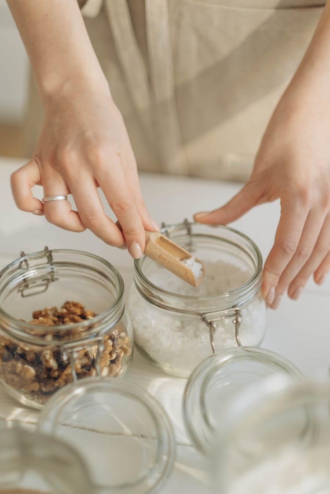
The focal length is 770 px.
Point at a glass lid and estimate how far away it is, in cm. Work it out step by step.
Pixel: (226, 388)
Edges: (184, 423), (269, 351)
Apparent size = √((269 - 184)² + (423 - 351)²) = 111 px
True size ≈ 7.6 cm
Depth = focal length × true size / apparent size = 770 × 7.6 / 111 = 52.7 cm
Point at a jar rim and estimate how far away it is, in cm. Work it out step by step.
Pixel: (196, 297)
Edges: (134, 273), (262, 261)
Apparent size = √((262 - 134)² + (273 - 261)²) = 129 px
True size ≈ 9.5 cm
Depth = focal length × true size / apparent size = 770 × 9.5 / 129 = 56.7 cm
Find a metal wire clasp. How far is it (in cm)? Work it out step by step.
Pixel: (35, 284)
Edges: (30, 296), (45, 245)
Apparent size = √((45 - 30)² + (296 - 245)²) = 53 px
True size ≈ 4.2 cm
Depth = focal length × true size / apparent size = 770 × 4.2 / 53 = 61.0 cm
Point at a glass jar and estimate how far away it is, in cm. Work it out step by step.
Pixel: (203, 307)
Edges: (148, 358), (249, 239)
Apparent size = √((249 - 148)² + (358 - 239)²) = 156 px
True size ≈ 11.7 cm
Depth = focal length × true size / apparent size = 770 × 11.7 / 156 = 57.8 cm
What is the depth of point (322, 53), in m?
0.637
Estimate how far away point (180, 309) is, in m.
0.563
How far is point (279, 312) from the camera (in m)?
0.659
